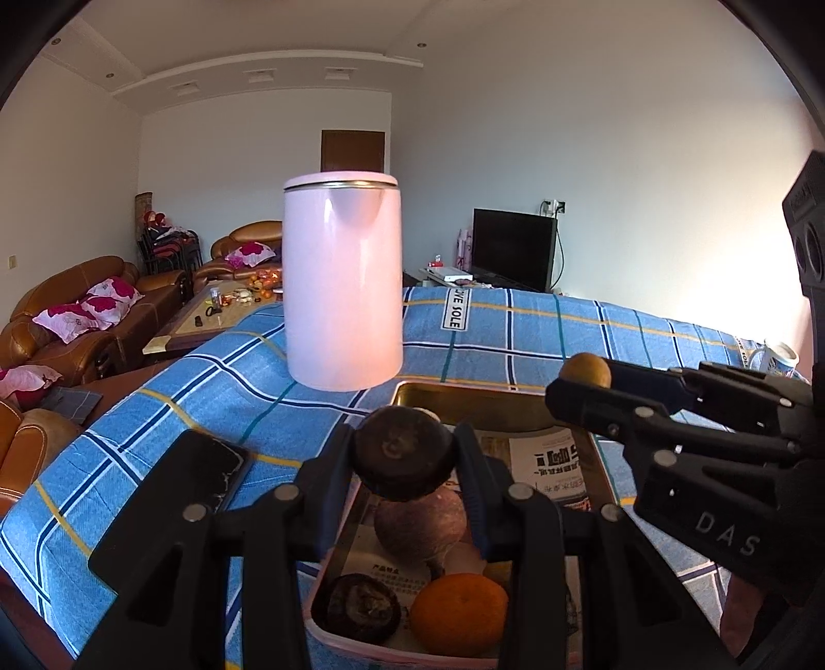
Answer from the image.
Question: Would it be incorrect to say the bright orange citrus fruit near column 460, row 607 sits farther from the lens than the tall pale pink kettle?
(A) no
(B) yes
Answer: (B)

Question: A robot ignoring depth compares the image sizes of the tall pale pink kettle and the dark television. Would it underestimate or overestimate the true size of the tall pale pink kettle relative to the dark television?
(A) underestimate
(B) overestimate
Answer: (B)

Question: Which side of the dark television needs a block so the tall pale pink kettle can't slide sideways into it, right or left, from the camera's view?
(A) left
(B) right
Answer: (A)

Question: To bring the dark television toward the tall pale pink kettle, should the gripper drag it leftward in the image?
(A) no
(B) yes
Answer: (B)

Question: With fake shallow focus locked on the nearest part of the scene, which of the dark television or the bright orange citrus fruit near column 460, row 607 would look softer?
(A) the bright orange citrus fruit
(B) the dark television
Answer: (B)

